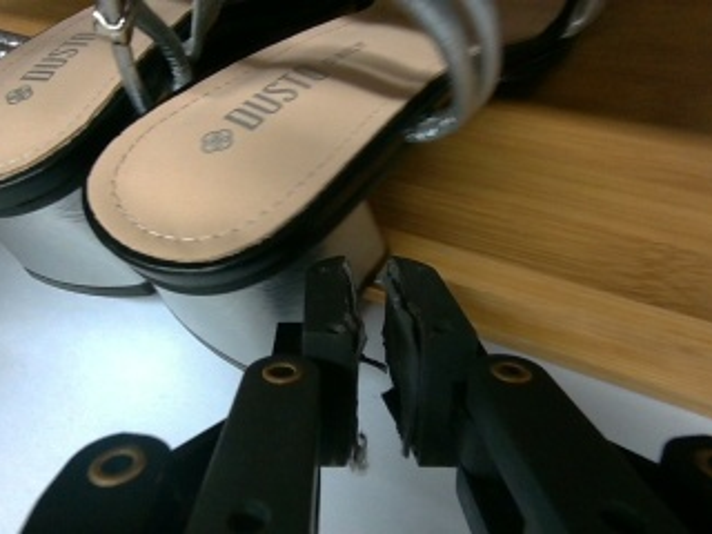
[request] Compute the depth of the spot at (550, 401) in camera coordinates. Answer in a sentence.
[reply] Looking through the camera, the spot at (550, 401) is about 66 millimeters away.
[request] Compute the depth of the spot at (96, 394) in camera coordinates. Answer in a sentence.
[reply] Looking through the camera, the spot at (96, 394) is about 142 millimeters away.
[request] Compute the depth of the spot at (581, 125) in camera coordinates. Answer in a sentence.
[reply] Looking through the camera, the spot at (581, 125) is about 160 millimeters away.
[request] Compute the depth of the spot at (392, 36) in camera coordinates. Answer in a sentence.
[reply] Looking through the camera, the spot at (392, 36) is about 124 millimeters away.
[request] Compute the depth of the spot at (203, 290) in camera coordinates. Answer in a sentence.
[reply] Looking through the camera, the spot at (203, 290) is about 88 millimeters away.
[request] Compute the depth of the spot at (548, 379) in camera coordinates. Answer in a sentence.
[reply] Looking through the camera, the spot at (548, 379) is about 71 millimeters away.
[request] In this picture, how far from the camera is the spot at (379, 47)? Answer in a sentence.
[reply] The spot at (379, 47) sits 120 millimeters from the camera.
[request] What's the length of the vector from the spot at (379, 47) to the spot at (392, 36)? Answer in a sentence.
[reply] The vector from the spot at (379, 47) to the spot at (392, 36) has a length of 7 millimeters.
